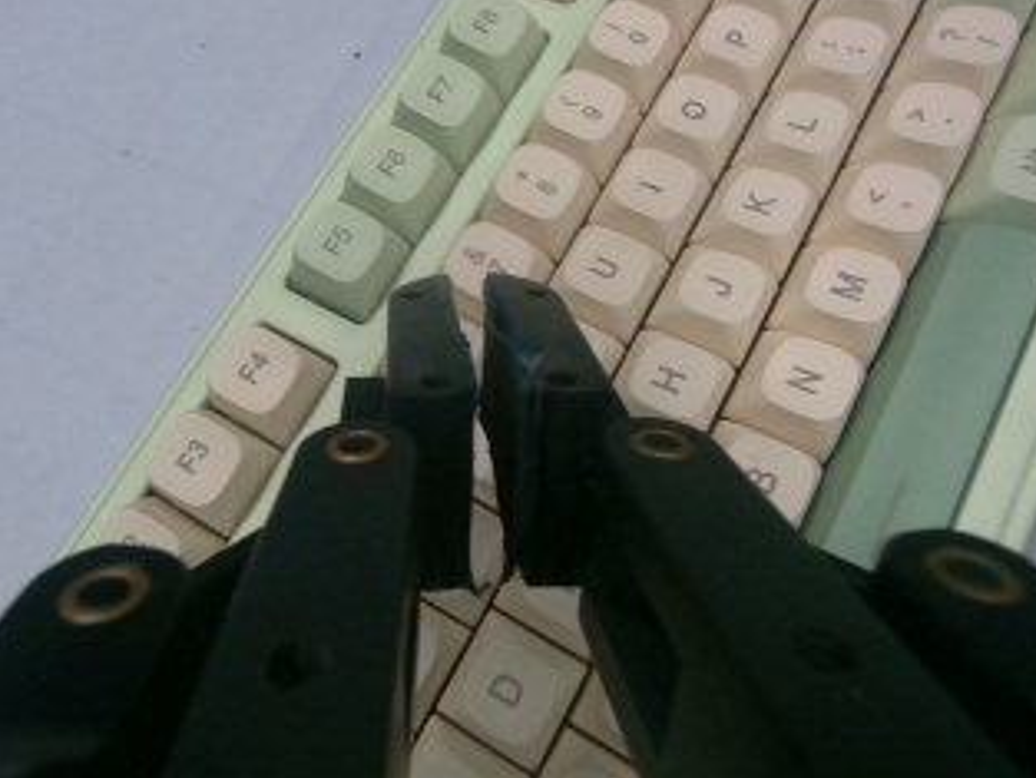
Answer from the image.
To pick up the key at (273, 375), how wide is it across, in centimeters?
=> 1.9 centimeters
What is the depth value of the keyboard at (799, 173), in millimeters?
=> 130 millimeters
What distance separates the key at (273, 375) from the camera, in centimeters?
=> 12.8 centimeters
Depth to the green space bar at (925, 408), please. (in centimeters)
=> 11.2 centimeters
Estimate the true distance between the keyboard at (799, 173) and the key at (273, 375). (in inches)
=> 4.0 inches
